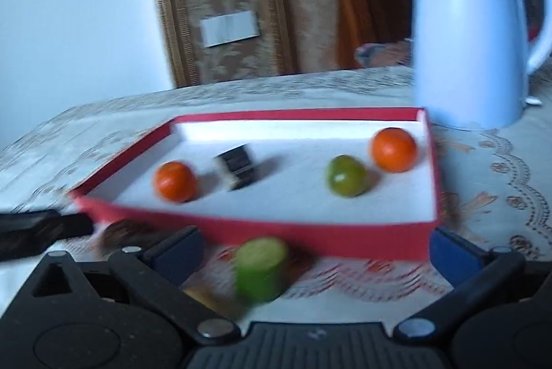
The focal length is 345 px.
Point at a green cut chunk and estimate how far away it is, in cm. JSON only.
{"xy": [260, 276], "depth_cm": 18.4}
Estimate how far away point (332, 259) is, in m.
0.220
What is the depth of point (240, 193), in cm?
30.6
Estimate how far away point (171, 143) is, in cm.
41.9
